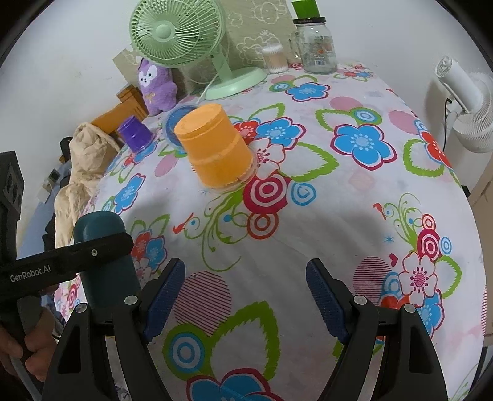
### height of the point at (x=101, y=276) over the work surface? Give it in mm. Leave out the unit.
71

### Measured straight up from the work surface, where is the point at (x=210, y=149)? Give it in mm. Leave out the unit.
54

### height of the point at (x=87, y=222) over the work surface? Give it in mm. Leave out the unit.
91

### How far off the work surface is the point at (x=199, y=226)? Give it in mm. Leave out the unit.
0

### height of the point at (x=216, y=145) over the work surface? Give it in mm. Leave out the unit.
55

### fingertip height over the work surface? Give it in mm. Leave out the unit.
24

